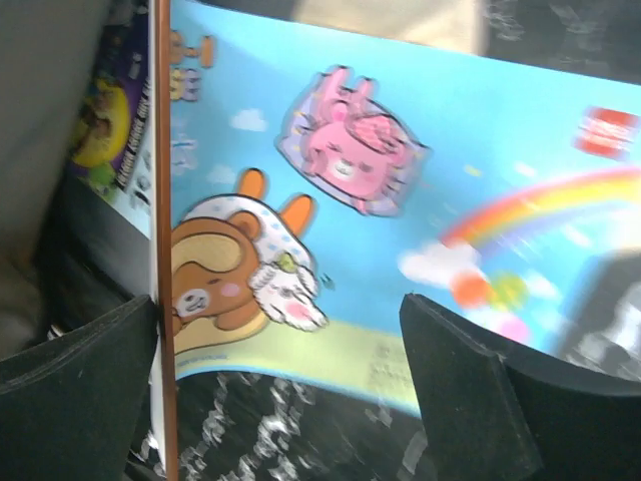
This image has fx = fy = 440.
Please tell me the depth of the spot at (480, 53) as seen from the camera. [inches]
8.6 inches
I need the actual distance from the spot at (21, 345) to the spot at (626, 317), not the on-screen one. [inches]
13.3 inches
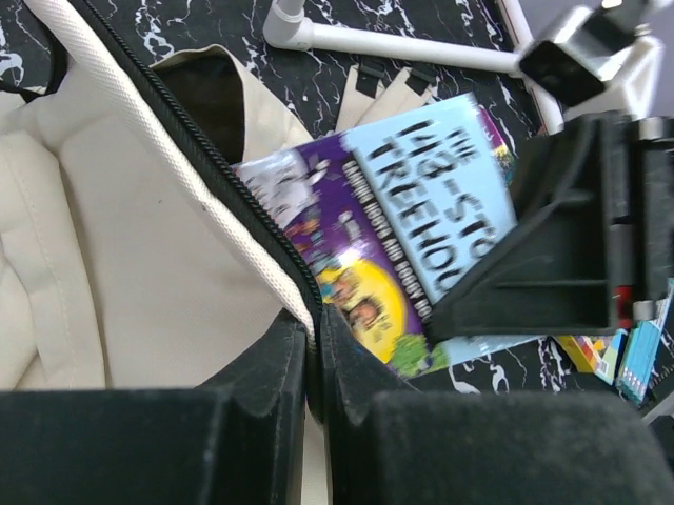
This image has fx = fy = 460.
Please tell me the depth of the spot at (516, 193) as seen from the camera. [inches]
9.8 inches
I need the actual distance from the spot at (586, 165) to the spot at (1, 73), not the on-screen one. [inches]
17.2 inches
